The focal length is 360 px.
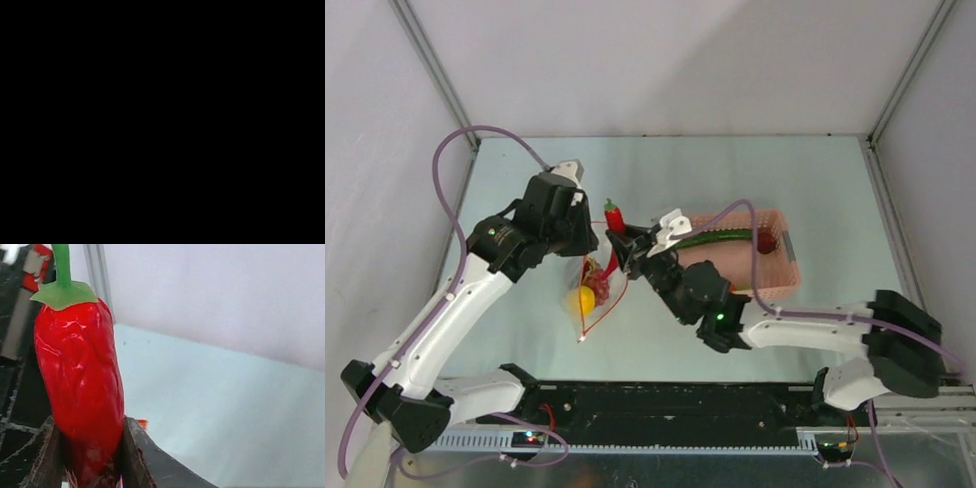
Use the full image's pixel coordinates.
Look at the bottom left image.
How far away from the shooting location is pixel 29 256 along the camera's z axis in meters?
0.14

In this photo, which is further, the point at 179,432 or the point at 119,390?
the point at 179,432

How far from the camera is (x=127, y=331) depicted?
0.84 metres

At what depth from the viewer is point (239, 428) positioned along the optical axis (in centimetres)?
56.2

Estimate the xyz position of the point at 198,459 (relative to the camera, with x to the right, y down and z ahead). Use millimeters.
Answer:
(48, 131, 515)

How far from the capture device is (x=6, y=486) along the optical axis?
7.3 centimetres

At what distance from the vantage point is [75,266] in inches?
31.26

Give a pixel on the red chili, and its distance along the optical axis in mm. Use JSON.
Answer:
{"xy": [79, 379], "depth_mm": 110}

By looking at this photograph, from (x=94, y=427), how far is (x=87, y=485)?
2.4cm

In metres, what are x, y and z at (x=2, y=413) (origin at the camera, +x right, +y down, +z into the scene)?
(-0.067, 0.020, 0.141)

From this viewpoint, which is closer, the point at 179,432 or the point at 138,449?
the point at 138,449

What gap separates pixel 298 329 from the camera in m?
0.66

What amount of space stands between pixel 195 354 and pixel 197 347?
0.091 ft

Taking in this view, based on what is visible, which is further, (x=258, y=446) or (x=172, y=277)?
(x=172, y=277)

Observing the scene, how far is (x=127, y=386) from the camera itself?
0.67 m

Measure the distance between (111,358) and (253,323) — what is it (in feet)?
2.01

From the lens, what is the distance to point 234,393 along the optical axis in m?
0.63

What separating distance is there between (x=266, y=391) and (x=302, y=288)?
0.559 feet
